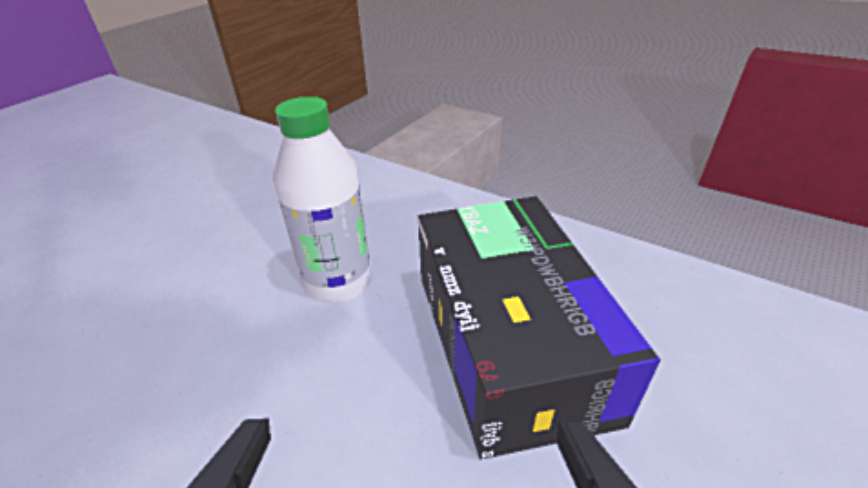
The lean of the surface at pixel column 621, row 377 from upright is 0 degrees.
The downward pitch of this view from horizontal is 37 degrees.
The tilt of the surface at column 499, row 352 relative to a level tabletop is 0 degrees.
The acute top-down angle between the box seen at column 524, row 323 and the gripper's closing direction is 78 degrees.
